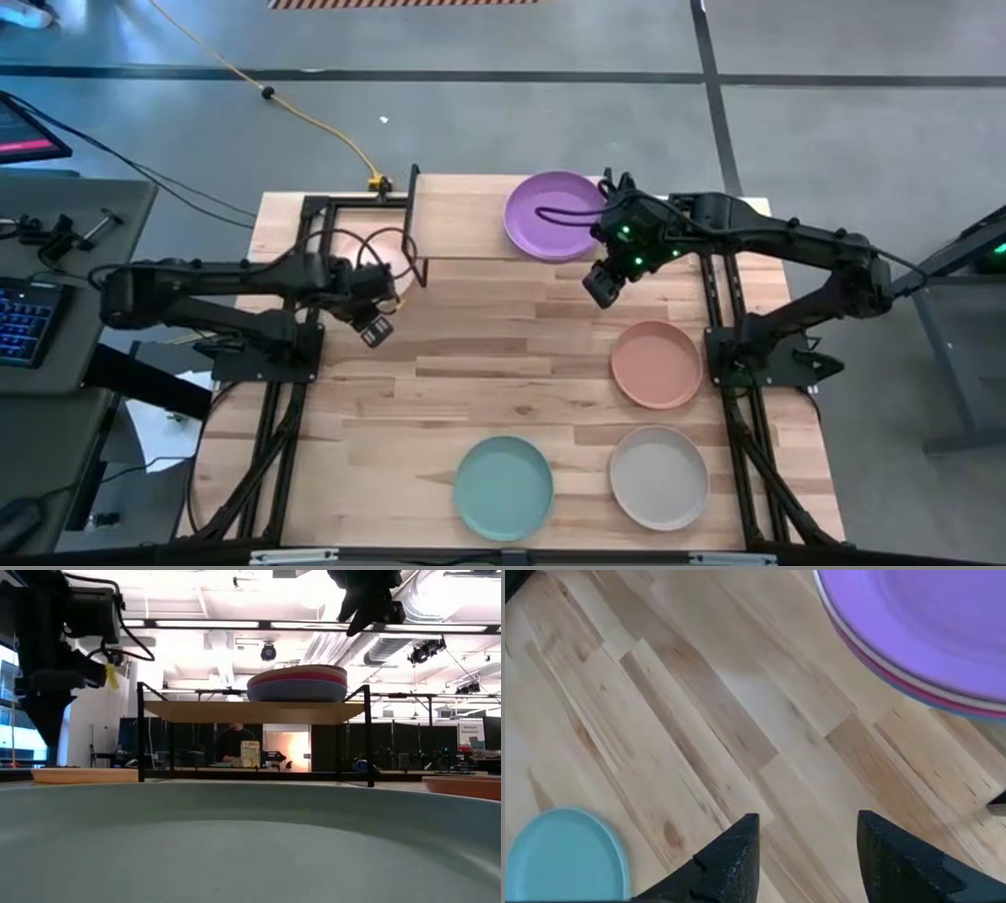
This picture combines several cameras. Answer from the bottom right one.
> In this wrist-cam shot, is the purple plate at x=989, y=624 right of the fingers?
yes
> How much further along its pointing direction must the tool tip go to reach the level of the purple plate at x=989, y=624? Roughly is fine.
7 centimetres
